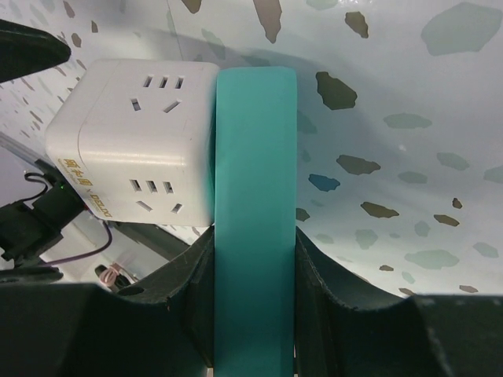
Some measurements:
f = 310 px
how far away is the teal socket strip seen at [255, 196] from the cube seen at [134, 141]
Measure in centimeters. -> 5 cm.
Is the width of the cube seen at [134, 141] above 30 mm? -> Yes.
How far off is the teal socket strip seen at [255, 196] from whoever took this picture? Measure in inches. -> 4 in.
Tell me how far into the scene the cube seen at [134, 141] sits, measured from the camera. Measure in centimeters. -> 10 cm.
